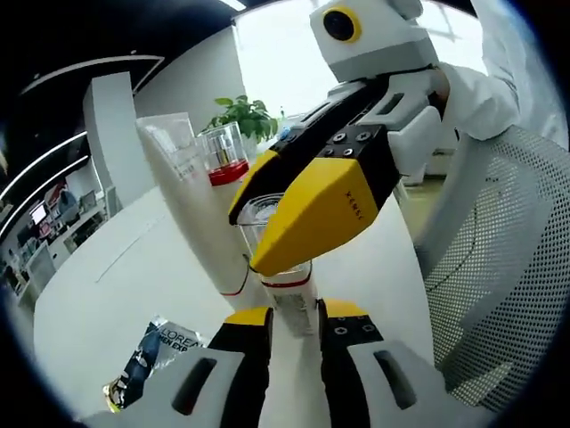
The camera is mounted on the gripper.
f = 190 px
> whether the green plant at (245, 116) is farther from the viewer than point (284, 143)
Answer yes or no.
Yes
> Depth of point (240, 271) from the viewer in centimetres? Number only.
16.0
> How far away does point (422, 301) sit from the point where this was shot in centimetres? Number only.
13.5
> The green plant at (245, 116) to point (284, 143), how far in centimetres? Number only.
86.0
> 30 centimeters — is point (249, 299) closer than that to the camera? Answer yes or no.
Yes
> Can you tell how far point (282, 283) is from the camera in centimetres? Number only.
10.1
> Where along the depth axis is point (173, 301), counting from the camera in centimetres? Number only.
19.2
